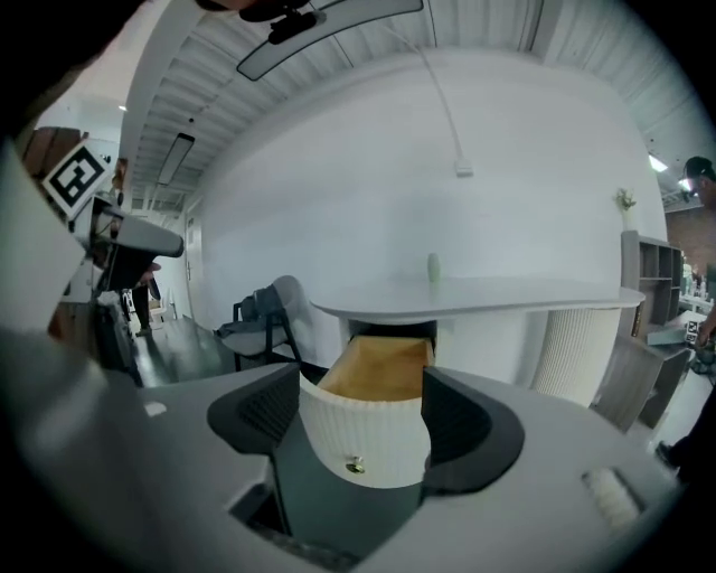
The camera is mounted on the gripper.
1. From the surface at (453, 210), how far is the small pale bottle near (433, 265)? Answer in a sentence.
The surface at (453, 210) and the small pale bottle near (433, 265) are 12.6in apart.
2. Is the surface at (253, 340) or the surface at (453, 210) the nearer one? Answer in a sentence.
Checking the surface at (253, 340) against the surface at (453, 210), the one with less depth is the surface at (453, 210).
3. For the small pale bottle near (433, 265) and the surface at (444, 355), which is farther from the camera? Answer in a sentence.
As for the small pale bottle near (433, 265) and the surface at (444, 355), the farther away is the small pale bottle near (433, 265).
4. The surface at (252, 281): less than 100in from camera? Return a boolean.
True
